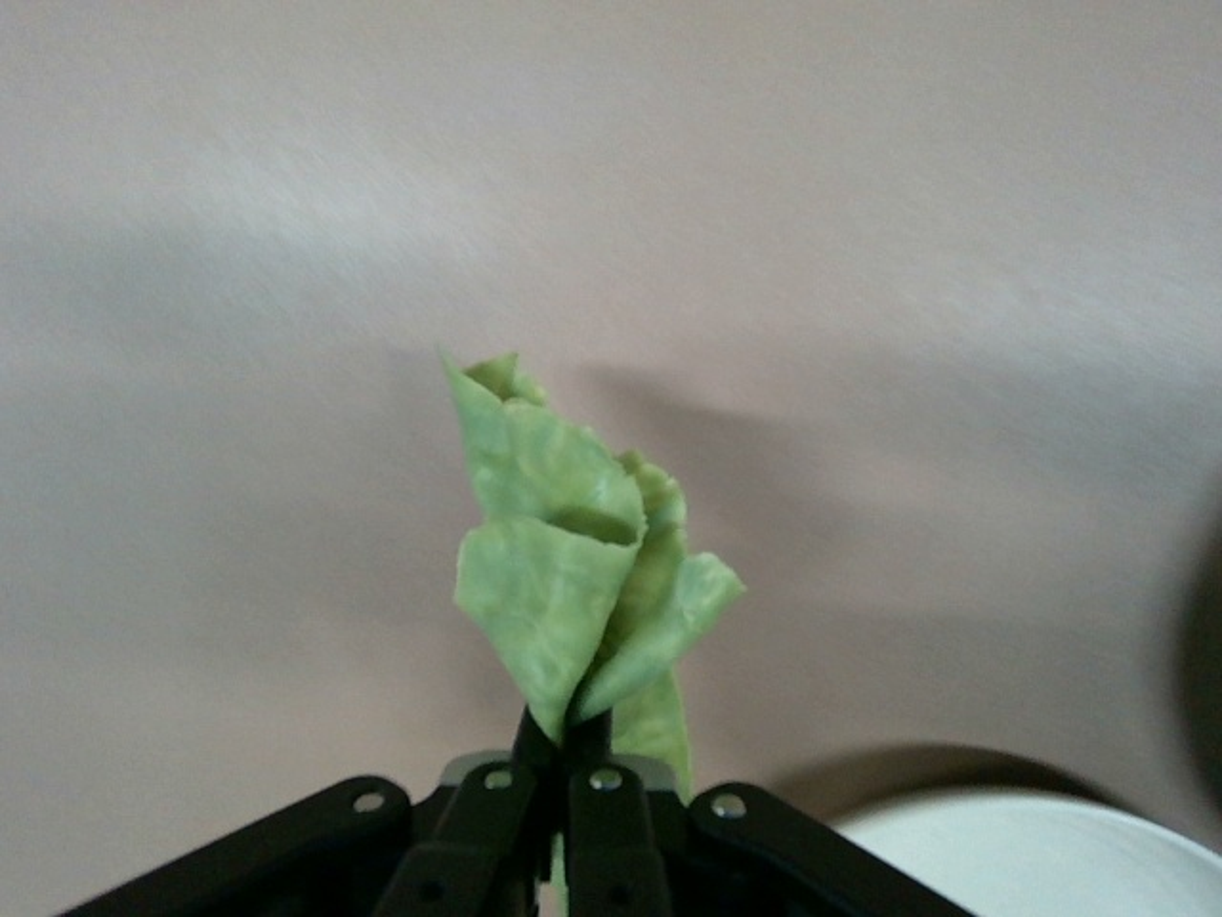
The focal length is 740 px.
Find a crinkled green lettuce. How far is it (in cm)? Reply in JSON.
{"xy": [587, 593], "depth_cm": 13.1}
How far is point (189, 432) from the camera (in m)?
0.239
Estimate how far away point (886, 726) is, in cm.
23.5
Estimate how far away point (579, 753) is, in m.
0.131
